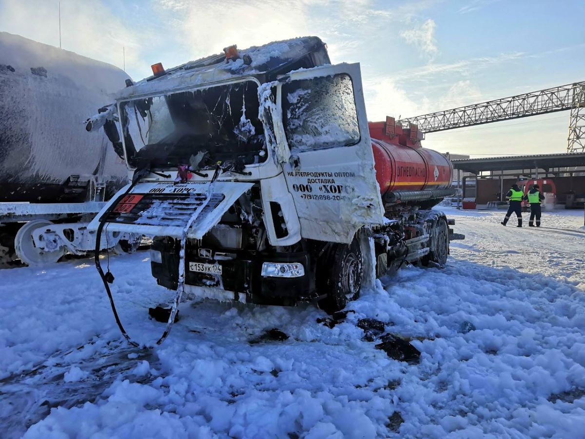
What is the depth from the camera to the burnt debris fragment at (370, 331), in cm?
451.6
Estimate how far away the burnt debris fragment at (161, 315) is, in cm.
494.9
